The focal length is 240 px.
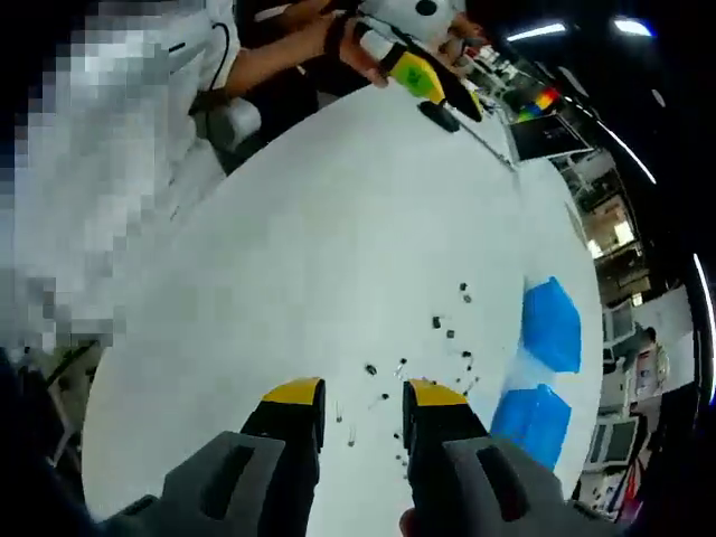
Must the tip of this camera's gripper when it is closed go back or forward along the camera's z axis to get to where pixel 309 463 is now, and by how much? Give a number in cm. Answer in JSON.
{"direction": "back", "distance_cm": 7.3}

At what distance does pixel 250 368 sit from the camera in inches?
6.06

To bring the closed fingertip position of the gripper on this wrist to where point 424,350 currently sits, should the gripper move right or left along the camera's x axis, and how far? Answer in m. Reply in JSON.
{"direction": "right", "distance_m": 0.049}

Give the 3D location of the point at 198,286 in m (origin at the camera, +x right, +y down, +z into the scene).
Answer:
(-0.131, 0.013, 0.157)

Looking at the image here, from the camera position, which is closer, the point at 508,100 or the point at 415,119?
the point at 415,119

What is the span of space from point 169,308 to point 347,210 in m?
0.193

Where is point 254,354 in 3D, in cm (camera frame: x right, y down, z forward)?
(-8.2, 6.4, 15.9)

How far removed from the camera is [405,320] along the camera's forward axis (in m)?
0.221

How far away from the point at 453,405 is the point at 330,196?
0.712 feet

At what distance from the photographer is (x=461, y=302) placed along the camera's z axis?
259mm

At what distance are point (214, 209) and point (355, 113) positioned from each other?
0.871 ft

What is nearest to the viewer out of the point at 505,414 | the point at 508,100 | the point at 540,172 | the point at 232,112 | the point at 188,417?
the point at 188,417

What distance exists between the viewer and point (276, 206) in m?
0.209

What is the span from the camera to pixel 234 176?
20.1cm

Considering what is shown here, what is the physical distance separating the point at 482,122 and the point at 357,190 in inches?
24.21

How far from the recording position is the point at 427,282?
0.816 ft

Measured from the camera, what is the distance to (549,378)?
302 millimetres

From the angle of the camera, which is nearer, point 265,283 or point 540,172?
point 265,283

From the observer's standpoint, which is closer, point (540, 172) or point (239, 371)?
point (239, 371)

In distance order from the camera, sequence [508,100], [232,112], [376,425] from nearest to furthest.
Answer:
[376,425] → [232,112] → [508,100]

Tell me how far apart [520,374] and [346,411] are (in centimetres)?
26.7

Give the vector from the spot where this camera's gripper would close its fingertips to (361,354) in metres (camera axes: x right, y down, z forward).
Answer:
(-0.012, 0.016, 0.066)

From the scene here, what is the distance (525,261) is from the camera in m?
0.367

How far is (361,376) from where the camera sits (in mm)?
186

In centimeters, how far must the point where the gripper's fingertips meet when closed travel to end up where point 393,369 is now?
8.1

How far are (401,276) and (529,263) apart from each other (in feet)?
1.034

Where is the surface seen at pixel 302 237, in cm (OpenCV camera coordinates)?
(-5.4, -2.9, 20.9)
